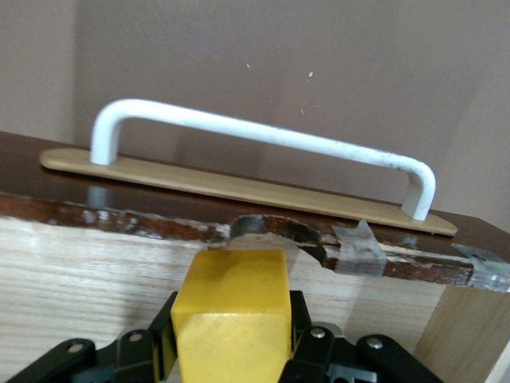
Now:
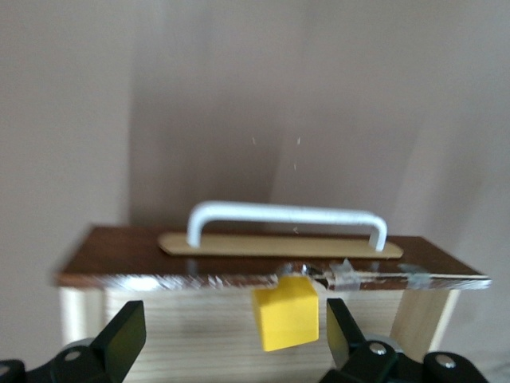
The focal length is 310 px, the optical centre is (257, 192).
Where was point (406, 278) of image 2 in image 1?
[470, 266]
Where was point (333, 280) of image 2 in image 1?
[336, 250]
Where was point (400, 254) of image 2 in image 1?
[453, 231]
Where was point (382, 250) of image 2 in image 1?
[425, 220]
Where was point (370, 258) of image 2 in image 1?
[403, 228]
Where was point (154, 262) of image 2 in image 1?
[8, 174]
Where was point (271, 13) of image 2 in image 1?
out of view
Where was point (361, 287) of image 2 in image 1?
[386, 271]
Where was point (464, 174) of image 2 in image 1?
out of view
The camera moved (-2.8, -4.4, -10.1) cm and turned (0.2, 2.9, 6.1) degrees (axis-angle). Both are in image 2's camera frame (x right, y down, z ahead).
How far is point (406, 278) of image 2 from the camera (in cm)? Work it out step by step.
Same point in image 1: (470, 266)
Lens distortion: small
With the camera's turn undone = (470, 266) rotated by (-0.2, -2.9, -6.1) degrees = (454, 243)
Disparity in x = 454 - 406 = 48 px
Pixels from centre = 454 - 257 = 197 px
Depth = (focal length * move right - pixels from centre * move ahead) / disparity = (310 * (-2.8) - 197 * (-10.1)) / 48 = (-868 - (-1989.7)) / 48 = 1121.7 / 48 = 23.4 cm
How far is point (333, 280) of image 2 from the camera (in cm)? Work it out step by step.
Same point in image 1: (336, 250)
Lens distortion: small
With the camera's turn undone = (336, 250) rotated by (-0.2, -2.9, -6.1) degrees = (325, 243)
Disparity in y = 243 - 280 = -37 px
Pixels from centre = 243 - 192 = 51 px
Depth = (focal length * move down - pixels from centre * move ahead) / disparity = (310 * (-4.4) - 51 * (-10.1)) / (-37) = (-1364 - (-515.1)) / (-37) = -848.9 / (-37) = 22.9 cm
